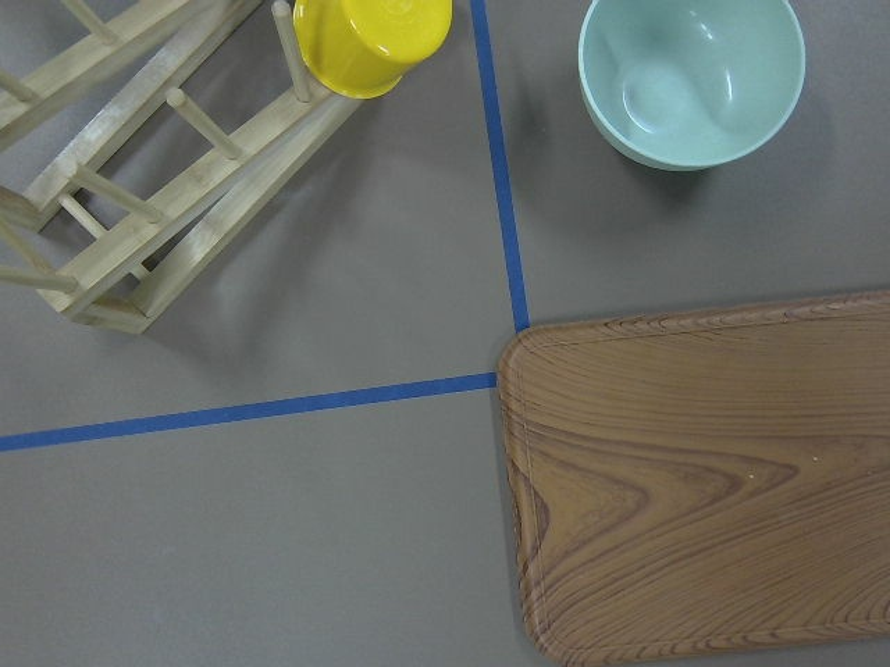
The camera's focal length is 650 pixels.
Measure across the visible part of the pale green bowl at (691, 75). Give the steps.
Actual size ≈ 13.1 cm
Edge pixels: (580, 85), (803, 85)
Size in pixels = 803 − 580 = 223 px
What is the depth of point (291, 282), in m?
0.440
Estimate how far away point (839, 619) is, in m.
0.404
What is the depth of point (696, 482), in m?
0.412
